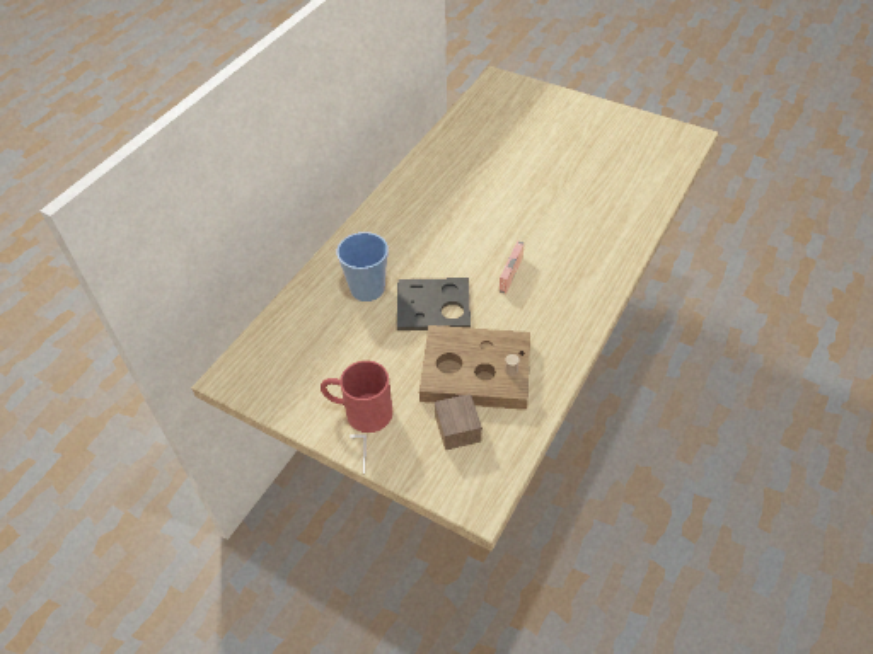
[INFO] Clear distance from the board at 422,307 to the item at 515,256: 0.052 m
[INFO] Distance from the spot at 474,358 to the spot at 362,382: 0.183 m
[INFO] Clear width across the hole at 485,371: 0.034 m
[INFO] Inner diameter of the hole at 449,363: 0.042 m
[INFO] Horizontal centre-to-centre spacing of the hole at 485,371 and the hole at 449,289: 0.199 m
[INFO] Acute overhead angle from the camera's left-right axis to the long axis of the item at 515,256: 68 degrees
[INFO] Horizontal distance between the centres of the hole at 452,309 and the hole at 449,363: 0.127 m
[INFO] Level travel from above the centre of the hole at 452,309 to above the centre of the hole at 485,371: 0.153 m
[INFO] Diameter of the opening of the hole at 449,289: 0.030 m
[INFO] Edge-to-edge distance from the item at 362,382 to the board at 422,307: 0.132 m
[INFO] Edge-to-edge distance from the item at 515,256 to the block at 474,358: 0.104 m
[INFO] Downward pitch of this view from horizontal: 51 degrees
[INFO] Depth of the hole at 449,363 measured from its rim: 0.020 m
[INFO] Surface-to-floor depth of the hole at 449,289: 0.006 m
